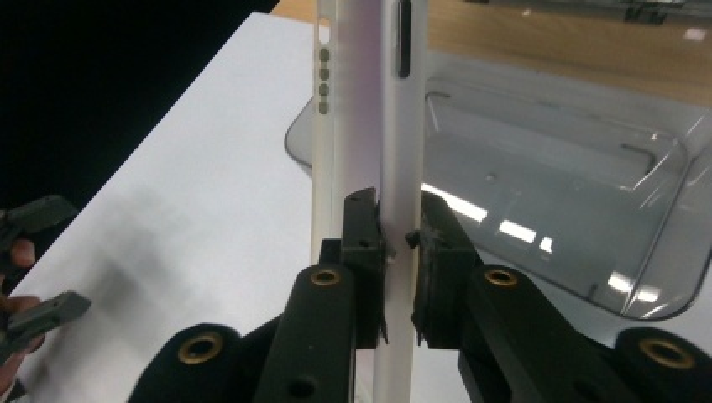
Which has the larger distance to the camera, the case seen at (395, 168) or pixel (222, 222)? pixel (222, 222)
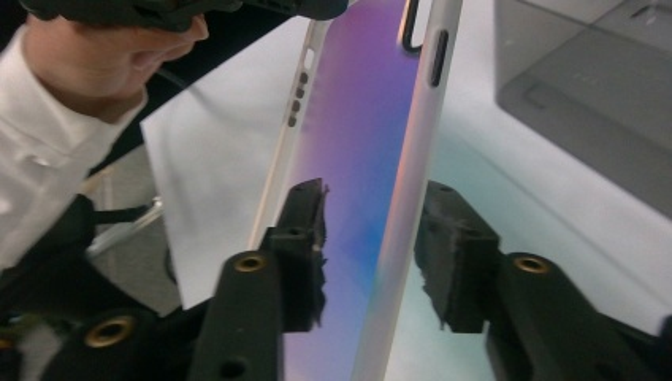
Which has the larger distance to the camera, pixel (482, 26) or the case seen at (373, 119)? pixel (482, 26)
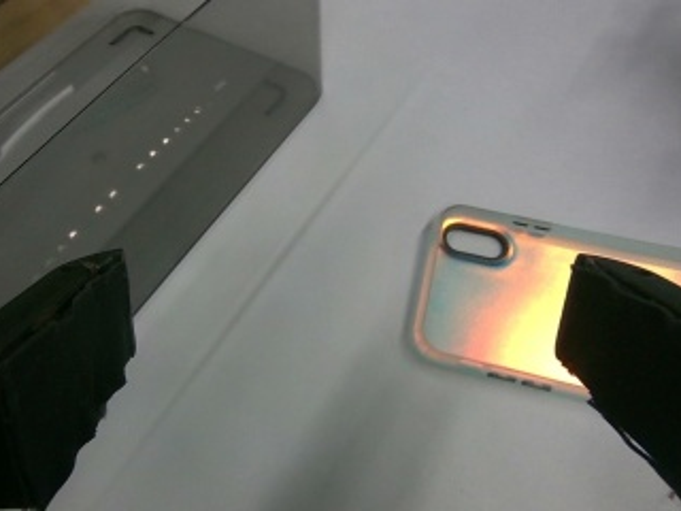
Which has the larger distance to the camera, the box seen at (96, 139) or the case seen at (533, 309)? box
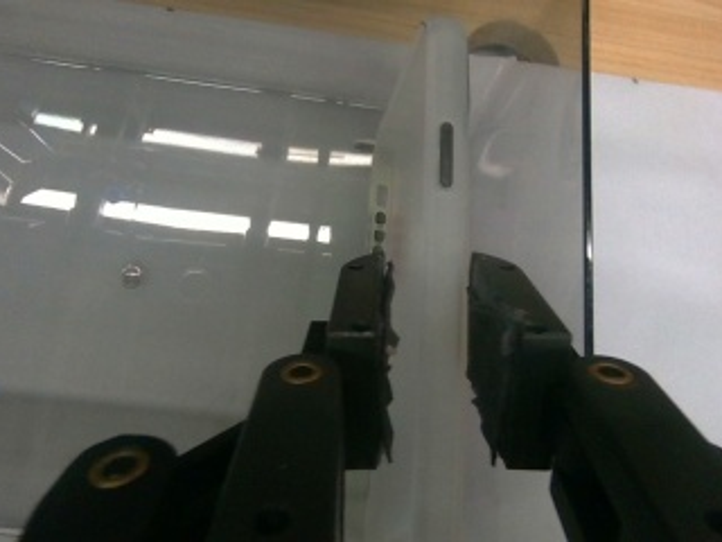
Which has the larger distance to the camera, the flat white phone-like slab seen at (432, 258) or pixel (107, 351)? pixel (107, 351)
